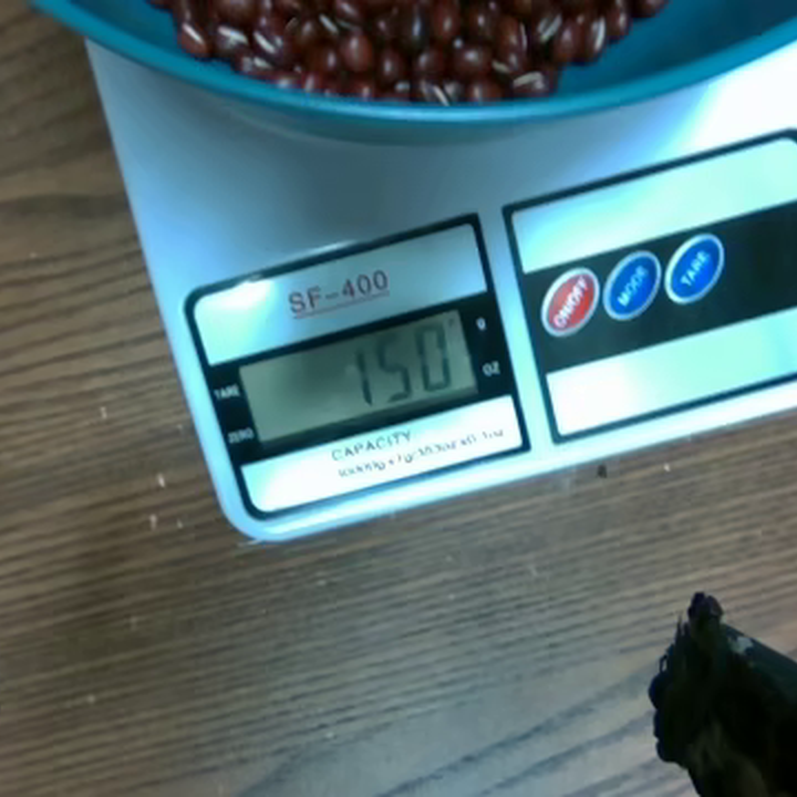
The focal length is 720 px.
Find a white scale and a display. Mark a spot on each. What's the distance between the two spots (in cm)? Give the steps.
White scale: at (477, 313), depth ≈ 16.3 cm
Display: at (392, 368), depth ≈ 16.4 cm
Gap across the image ≈ 2.3 cm
Depth gap = 16.4 - 16.3 = 0.1 cm
Distance = √(gap across the image² + depth gap²) = √(2.3² + 0.1²) = 2.3 cm
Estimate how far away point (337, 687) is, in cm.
18.8
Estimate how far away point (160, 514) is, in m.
0.186
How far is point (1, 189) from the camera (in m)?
0.182
